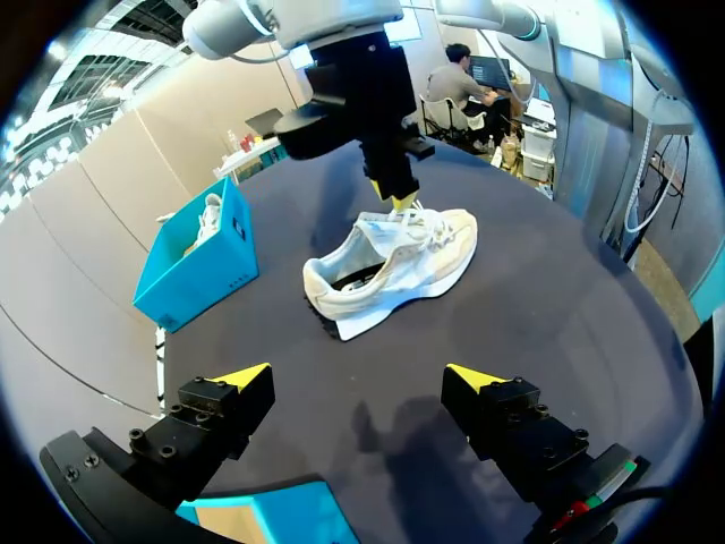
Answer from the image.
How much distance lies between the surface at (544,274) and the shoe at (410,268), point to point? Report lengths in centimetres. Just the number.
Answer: 23.7
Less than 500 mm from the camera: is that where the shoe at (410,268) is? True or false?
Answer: true
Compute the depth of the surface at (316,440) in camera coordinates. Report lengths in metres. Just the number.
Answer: 0.261
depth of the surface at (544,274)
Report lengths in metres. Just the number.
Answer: 0.306
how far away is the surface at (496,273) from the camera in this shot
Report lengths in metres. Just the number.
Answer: 0.336
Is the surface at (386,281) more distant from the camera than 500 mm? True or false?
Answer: false
